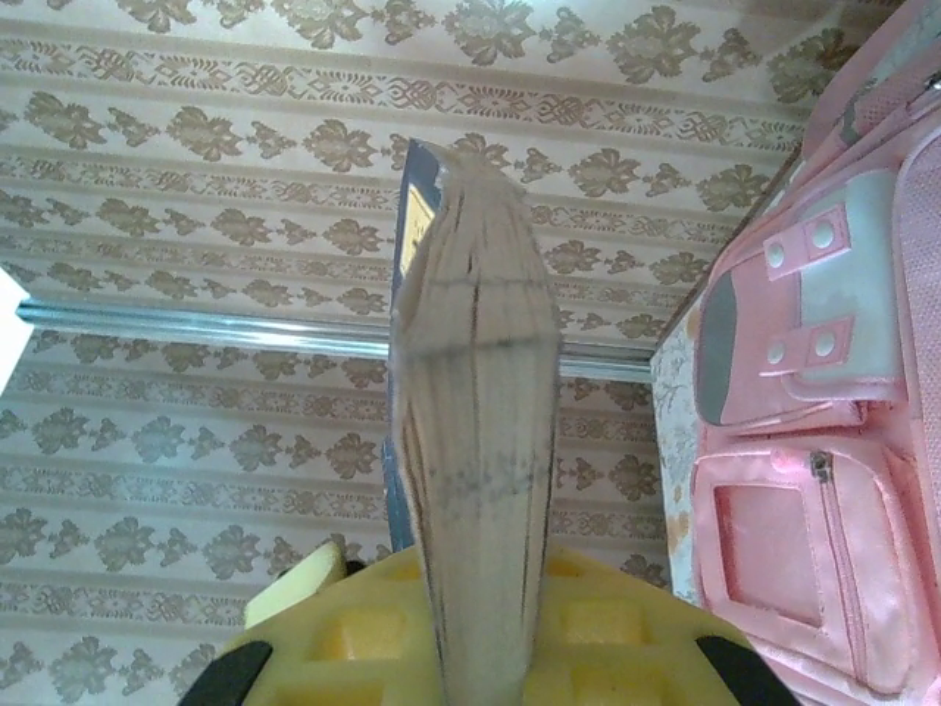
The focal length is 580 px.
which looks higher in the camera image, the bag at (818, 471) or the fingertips the bag at (818, 471)
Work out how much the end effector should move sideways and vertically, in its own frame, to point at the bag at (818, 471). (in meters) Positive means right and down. (0.164, 0.095)
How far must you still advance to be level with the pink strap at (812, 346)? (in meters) 0.201
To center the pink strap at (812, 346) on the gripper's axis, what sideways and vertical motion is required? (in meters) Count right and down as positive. (0.177, 0.052)
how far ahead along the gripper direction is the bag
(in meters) 0.152
